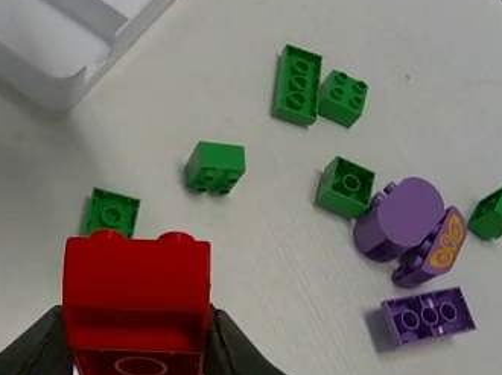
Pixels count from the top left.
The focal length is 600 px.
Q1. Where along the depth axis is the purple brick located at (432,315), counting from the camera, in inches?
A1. 15.8 in.

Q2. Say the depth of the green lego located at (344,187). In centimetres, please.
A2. 42.1 cm.

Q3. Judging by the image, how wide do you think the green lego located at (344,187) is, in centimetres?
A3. 3.7 cm.

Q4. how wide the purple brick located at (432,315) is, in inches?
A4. 1.2 in.

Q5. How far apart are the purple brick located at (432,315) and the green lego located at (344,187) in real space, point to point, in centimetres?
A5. 10.6 cm.

